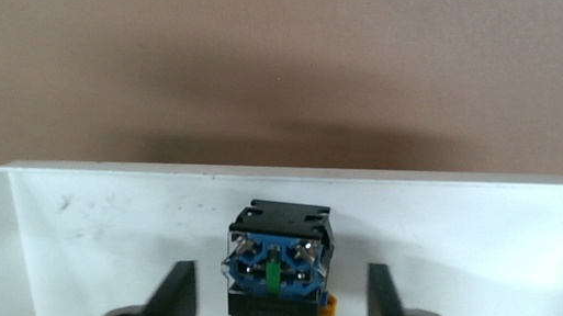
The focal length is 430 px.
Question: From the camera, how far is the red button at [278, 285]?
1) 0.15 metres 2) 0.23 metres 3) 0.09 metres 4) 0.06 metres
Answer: 1) 0.15 metres

